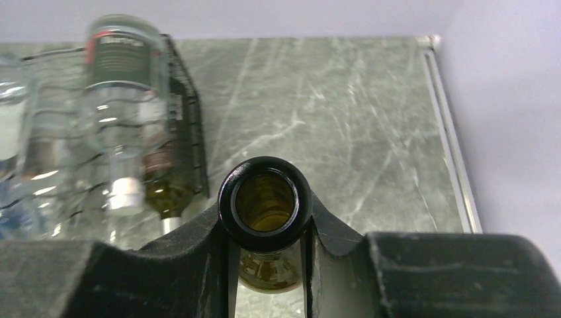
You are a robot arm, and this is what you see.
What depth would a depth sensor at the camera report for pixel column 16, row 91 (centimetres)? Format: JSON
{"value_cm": 36.6}
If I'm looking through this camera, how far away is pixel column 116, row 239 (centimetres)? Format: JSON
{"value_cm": 43.0}
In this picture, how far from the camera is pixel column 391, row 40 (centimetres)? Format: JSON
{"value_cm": 57.9}
